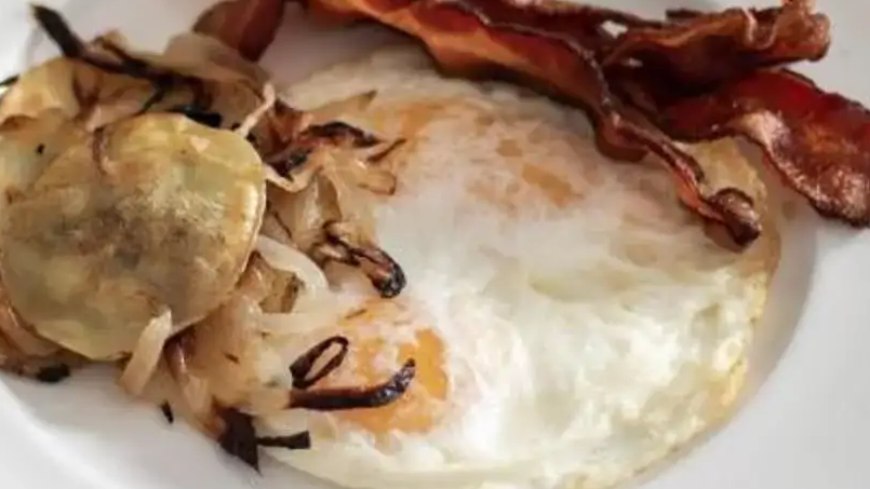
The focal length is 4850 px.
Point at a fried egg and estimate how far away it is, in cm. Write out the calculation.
Position in the image: (529, 301)
Edges: (347, 68), (652, 470)
Apparent span = sqrt((652 - 347)^2 + (470 - 68)^2) = 505 px
True span ≈ 10.7 cm
Depth = focal length * true span / apparent span = 4850 * 10.7 / 505 = 102.8 cm
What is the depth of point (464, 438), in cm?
101.3
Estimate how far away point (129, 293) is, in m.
1.03
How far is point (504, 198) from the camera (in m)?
1.05
